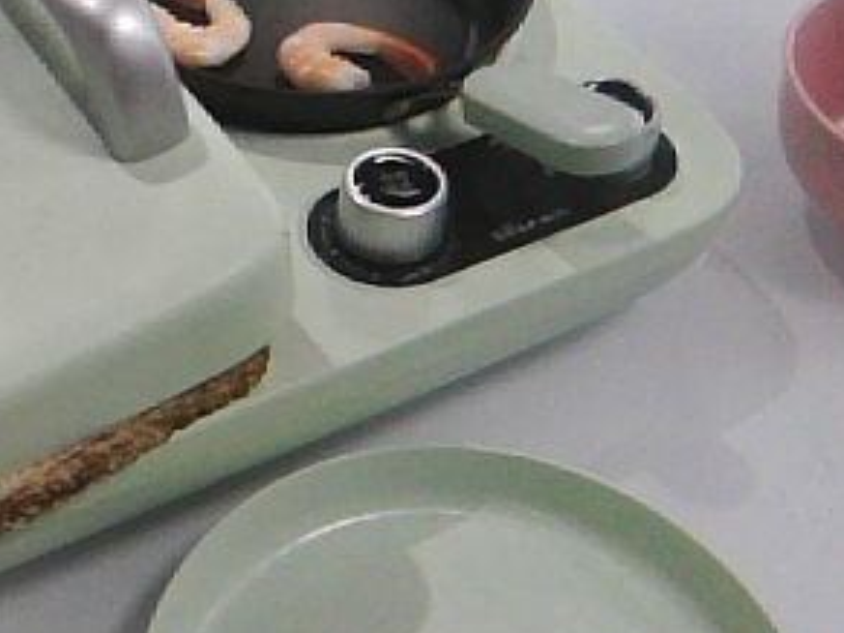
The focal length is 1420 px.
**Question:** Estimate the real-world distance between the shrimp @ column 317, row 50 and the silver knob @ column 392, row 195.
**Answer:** About 9.6 centimetres.

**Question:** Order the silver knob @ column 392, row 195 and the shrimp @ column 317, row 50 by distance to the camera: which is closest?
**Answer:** Looks like the silver knob.

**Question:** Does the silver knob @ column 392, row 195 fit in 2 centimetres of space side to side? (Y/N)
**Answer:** N

